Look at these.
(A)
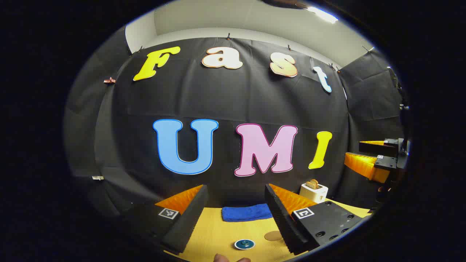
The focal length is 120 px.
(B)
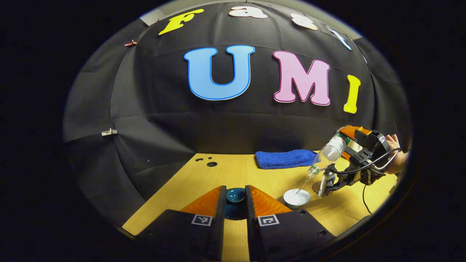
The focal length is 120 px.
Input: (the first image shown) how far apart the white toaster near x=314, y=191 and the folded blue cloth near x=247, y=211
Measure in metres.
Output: About 0.441m
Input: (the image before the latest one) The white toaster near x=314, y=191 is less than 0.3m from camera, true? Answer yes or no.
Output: No
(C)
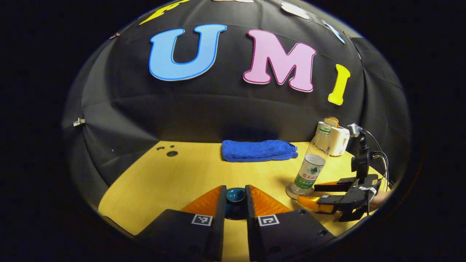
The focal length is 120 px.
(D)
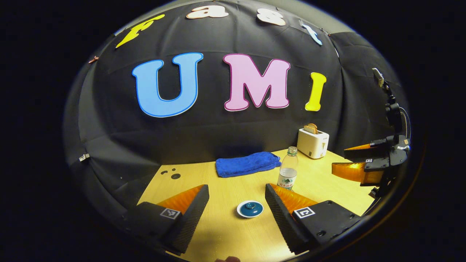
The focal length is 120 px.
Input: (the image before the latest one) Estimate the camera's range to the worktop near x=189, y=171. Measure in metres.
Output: About 0.368m
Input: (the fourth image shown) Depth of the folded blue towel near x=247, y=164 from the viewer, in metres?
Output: About 0.614m
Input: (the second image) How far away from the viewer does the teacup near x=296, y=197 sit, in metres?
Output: About 0.236m
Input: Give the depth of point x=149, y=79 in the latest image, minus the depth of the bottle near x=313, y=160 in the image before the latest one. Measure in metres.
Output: 0.140m
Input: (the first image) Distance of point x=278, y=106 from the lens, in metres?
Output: About 0.592m
